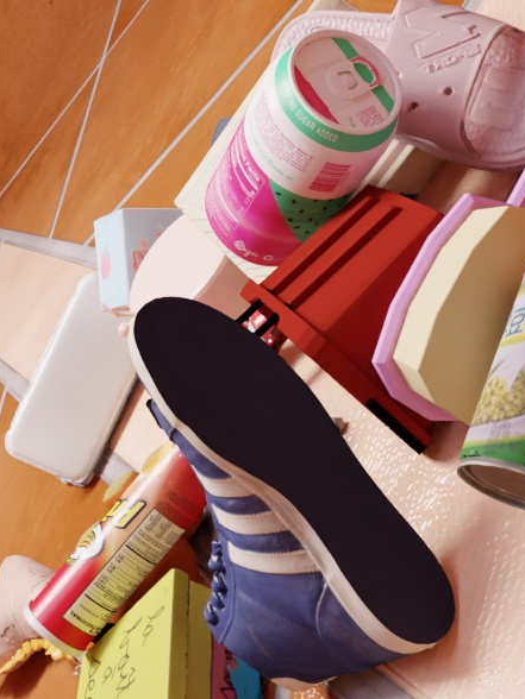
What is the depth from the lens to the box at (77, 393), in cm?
113.4
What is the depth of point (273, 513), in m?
0.57
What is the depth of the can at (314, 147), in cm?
72.3
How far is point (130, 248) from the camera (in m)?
1.03
